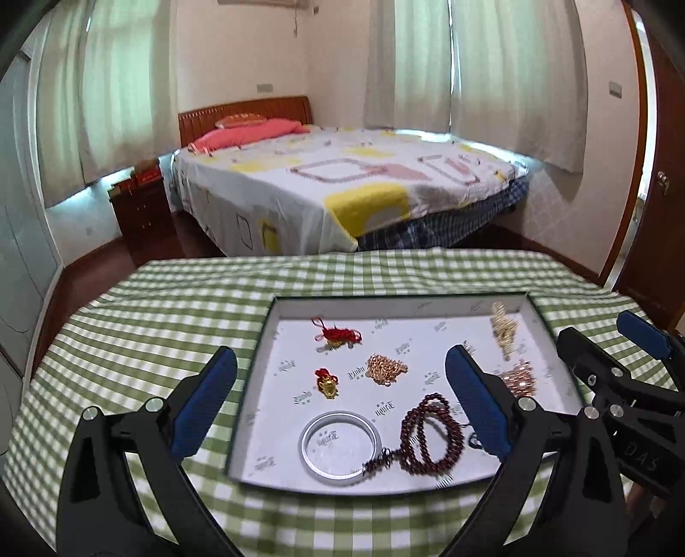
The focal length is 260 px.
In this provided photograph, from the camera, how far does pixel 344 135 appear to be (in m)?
1.613

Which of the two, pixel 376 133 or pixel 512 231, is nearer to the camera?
pixel 512 231

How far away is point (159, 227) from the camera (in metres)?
1.683

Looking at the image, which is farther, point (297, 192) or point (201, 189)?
point (201, 189)

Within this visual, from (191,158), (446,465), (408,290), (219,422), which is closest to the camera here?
(446,465)

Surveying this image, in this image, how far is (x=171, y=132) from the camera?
62.84 inches

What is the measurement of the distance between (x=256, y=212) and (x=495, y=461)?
0.715 m

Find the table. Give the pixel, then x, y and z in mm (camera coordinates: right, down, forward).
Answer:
[171,308], at (-258, 49, 338)

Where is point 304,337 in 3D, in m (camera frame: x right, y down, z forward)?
(-0.044, 0.071, 0.298)

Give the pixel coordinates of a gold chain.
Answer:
(386, 369)

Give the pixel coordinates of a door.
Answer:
(659, 193)

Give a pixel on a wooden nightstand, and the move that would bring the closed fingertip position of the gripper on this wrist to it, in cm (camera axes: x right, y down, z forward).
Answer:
(141, 205), offset (-149.9, -56.4, 137.4)

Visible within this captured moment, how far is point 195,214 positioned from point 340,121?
168.0 centimetres

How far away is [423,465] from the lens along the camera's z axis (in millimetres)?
170

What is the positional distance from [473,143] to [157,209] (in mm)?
2306

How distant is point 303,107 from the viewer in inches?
94.58

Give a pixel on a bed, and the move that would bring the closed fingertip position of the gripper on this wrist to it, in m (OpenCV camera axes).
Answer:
(343, 188), offset (0.003, -0.224, 0.418)

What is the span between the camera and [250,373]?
22.4cm

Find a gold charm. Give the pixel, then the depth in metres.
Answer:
[328,384], 0.235 metres

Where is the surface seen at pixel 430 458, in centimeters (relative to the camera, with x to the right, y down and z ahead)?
(7.5, 15.3, 17.4)

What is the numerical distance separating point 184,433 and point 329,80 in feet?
9.327

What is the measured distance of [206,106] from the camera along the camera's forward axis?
1.795m

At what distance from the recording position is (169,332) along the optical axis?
0.301 metres
